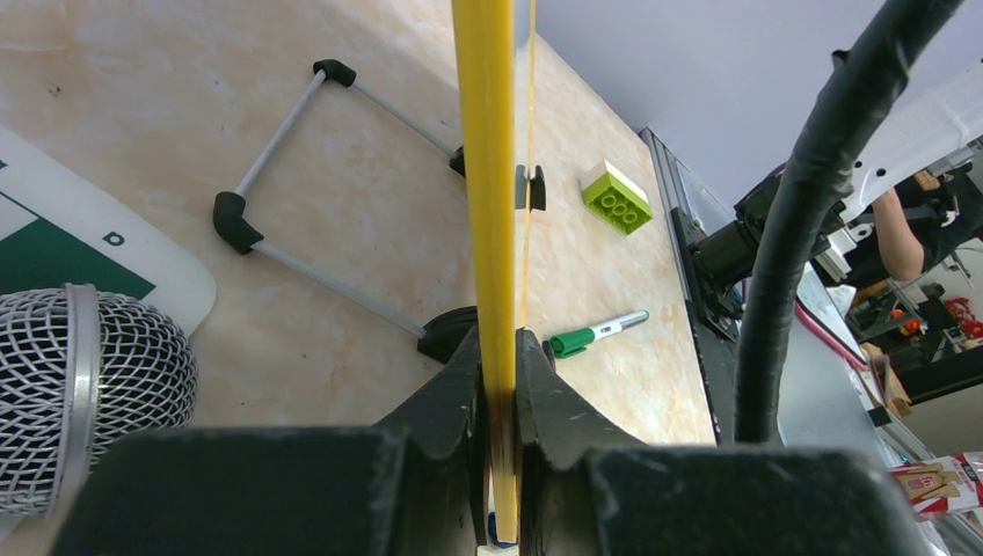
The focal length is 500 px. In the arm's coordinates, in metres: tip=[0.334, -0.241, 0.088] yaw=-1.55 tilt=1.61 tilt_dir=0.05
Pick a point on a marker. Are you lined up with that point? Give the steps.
Marker: pixel (568, 342)
Going straight down, the gripper lands at: (374, 435)
Gap right in the image ~ 0.112 m
Gap up in the image ~ 0.093 m
Image right, in the arm's axes = (cos(yaw), sin(yaw)) = (cos(-1.55), sin(-1.55)) = (0.021, -1.000)
Image up, in the arm's axes = (-sin(yaw), cos(yaw)) = (1.000, 0.021)
Move = gap right * image right + gap up * image up = 0.112 * (0.021, -1.000) + 0.093 * (1.000, 0.021) = (0.095, -0.110) m
Target = tip + move = (0.334, -0.241) + (0.095, -0.110) = (0.429, -0.351) m
Distance to move = sqrt(0.095**2 + (-0.110)**2) = 0.145 m
Lined up (within 0.02 m)? 0.145 >= 0.02, so no
